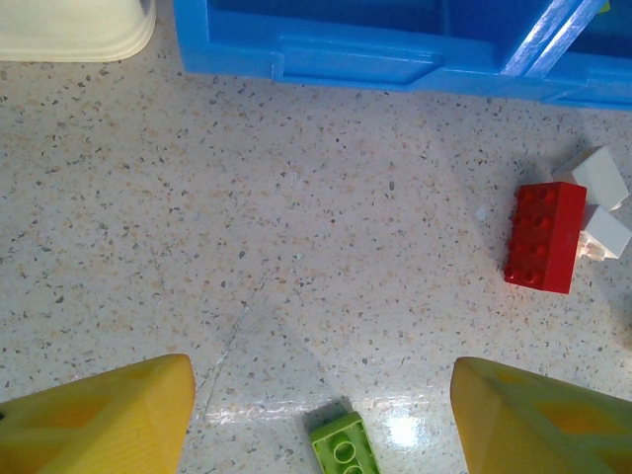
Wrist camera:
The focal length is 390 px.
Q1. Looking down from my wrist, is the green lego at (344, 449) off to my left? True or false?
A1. False.

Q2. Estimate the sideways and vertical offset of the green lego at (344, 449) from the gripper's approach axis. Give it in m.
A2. 0.013 metres to the right and 0.135 metres down.

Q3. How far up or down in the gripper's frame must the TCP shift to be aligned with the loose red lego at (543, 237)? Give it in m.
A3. 0.028 metres down.

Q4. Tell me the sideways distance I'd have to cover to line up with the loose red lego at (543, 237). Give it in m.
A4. 0.129 metres to the right.

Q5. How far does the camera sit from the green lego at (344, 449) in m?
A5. 0.218 metres.

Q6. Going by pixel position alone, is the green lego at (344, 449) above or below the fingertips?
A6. Below.

